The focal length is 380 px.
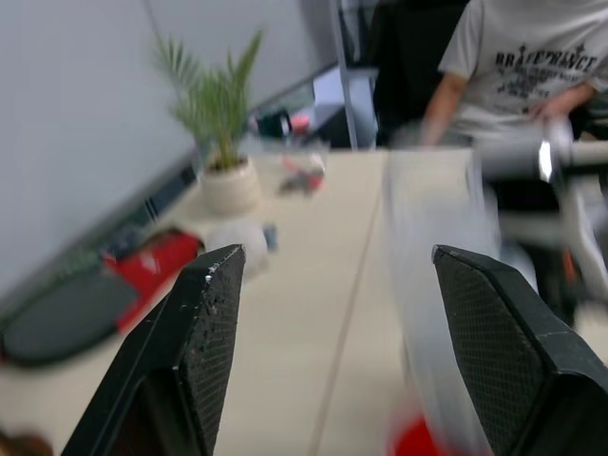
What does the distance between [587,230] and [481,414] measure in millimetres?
154

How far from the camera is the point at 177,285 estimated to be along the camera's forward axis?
74 mm

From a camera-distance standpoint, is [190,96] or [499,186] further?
[190,96]

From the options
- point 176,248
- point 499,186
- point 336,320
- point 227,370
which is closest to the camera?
point 227,370

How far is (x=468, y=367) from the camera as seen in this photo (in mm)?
83

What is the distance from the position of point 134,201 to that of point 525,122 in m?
1.059

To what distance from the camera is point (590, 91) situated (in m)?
1.002

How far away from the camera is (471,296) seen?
0.081 metres

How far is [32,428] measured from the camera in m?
0.345

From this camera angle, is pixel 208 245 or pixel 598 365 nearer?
pixel 598 365

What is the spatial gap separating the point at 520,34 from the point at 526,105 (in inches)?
7.47

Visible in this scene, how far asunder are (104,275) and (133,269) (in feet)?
0.137

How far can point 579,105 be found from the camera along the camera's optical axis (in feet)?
3.425

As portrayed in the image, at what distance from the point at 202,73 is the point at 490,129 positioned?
88.5cm

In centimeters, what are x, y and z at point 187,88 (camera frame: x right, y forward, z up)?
(-16.7, 54.3, 20.5)

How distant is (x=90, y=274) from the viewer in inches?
20.30

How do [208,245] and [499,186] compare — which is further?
[208,245]

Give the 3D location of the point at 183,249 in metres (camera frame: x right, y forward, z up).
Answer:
(-0.167, 0.528, -0.028)

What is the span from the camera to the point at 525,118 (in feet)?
3.452

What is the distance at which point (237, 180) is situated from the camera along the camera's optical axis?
60.2 centimetres

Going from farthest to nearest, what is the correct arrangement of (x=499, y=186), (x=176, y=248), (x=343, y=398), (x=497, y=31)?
(x=497, y=31) > (x=176, y=248) > (x=343, y=398) > (x=499, y=186)

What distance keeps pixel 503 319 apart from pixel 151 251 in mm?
527

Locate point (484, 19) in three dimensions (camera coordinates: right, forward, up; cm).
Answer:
(48.3, 97.9, 55.6)
